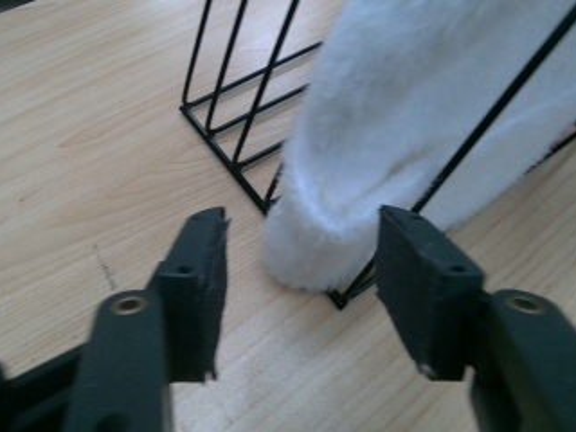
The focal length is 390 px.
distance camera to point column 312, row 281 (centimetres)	17.1
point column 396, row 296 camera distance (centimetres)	9.3
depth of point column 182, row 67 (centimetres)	27.2
